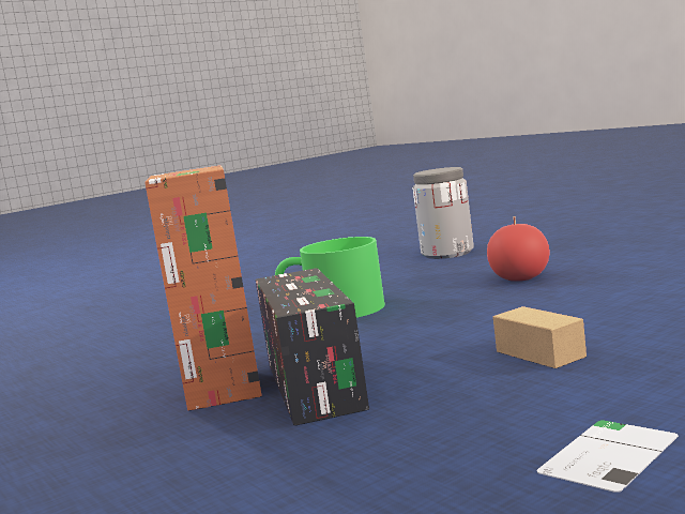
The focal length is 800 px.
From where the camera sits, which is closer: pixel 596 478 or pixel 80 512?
pixel 596 478

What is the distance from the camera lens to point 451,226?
1147 mm

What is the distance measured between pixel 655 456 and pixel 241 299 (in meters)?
0.346

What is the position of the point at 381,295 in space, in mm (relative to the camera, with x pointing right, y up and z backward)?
(46, -44, -934)

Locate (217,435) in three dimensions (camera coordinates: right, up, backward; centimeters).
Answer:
(-9.7, -13.9, -62.2)

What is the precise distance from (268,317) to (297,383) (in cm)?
8.7

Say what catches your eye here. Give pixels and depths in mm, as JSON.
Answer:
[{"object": "box", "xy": [203, 286], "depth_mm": 670}, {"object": "card", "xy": [608, 455], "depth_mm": 497}, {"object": "mug", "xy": [346, 269], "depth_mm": 898}]

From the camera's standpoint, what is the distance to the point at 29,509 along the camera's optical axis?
0.541 m

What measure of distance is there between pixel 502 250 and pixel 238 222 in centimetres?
109.5

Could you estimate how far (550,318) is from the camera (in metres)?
0.682

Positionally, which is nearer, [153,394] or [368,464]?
[368,464]

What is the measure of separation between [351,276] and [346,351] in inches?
11.33

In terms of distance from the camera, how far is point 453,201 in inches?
44.99

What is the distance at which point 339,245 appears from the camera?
0.981m

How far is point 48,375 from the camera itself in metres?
0.856

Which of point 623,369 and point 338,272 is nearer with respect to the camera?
point 623,369

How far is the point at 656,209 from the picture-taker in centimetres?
130.9

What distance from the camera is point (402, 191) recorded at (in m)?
2.090
